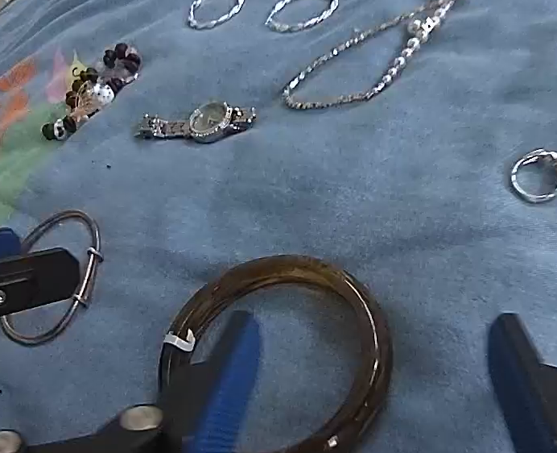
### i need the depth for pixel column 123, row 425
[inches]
approx. 3.1 in

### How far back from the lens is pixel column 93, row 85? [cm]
approx. 29.4 cm

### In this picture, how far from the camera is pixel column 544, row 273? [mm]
approx. 127 mm

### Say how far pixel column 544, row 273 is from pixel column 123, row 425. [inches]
approx. 4.6 in

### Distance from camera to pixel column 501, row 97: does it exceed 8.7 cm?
yes

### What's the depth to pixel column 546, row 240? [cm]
approx. 13.2 cm

